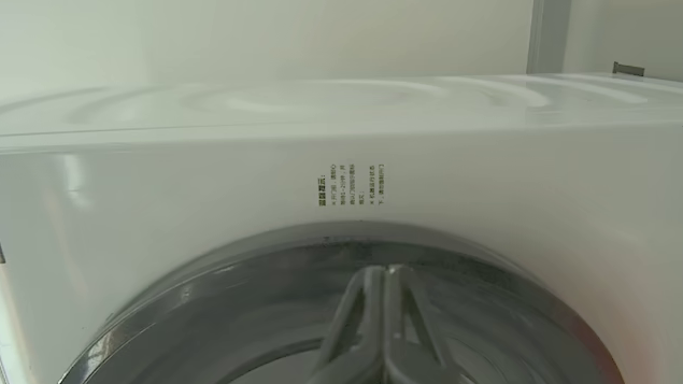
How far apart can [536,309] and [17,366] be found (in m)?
0.395

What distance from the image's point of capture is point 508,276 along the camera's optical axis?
1.236 ft

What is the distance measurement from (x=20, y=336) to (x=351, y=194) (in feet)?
0.866

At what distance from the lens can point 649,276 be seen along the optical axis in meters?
0.412

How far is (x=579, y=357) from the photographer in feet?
1.292

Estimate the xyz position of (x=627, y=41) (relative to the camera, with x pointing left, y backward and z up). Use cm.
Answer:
(-45.3, -83.4, 24.0)

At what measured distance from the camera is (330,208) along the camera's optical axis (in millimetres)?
393

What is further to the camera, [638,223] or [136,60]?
[136,60]

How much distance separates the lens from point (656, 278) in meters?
0.413

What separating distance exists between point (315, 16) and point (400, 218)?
656mm

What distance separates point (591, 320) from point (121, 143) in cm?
38.1

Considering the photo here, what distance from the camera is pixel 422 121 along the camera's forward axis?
0.431m

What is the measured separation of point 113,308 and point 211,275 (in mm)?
88

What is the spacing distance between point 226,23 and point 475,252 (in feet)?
2.368

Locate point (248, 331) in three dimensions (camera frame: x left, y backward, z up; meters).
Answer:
(0.068, -0.394, -0.104)

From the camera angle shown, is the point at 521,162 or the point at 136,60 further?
the point at 136,60

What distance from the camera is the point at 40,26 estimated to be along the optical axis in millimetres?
958

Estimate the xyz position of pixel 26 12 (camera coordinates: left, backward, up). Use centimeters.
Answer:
(49.8, -95.1, 28.1)

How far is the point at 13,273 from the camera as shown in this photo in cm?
39.5

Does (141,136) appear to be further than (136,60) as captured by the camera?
No

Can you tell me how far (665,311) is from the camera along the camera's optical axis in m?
0.419
